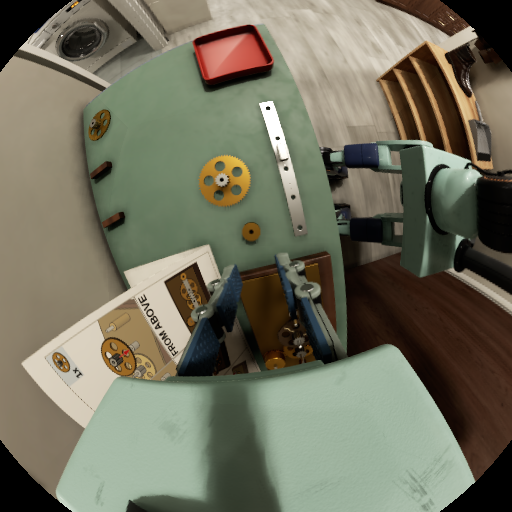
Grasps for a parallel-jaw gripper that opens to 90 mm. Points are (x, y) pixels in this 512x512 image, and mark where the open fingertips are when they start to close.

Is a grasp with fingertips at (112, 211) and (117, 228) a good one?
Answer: Yes

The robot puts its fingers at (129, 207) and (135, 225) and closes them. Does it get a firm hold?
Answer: No

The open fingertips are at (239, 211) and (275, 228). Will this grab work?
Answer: No

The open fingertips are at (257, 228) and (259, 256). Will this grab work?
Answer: No

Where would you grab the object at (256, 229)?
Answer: [[235, 226], [267, 234]]

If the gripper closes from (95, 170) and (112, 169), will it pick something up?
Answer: No

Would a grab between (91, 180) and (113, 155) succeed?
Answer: No

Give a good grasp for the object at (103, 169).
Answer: [[101, 162], [104, 178]]

